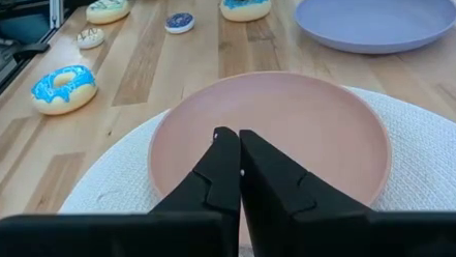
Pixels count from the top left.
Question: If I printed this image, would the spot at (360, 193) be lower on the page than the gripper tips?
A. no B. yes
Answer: B. yes

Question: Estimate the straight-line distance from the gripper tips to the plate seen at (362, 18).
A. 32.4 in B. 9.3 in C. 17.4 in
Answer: C. 17.4 in

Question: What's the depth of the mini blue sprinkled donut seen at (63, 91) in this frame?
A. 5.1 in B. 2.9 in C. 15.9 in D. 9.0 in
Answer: C. 15.9 in

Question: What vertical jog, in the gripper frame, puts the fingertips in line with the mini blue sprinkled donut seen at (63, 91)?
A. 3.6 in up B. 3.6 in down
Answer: B. 3.6 in down

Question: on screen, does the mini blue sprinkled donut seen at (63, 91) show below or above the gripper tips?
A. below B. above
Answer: B. above

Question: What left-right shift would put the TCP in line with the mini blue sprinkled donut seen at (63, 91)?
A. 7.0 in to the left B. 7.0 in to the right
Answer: A. 7.0 in to the left

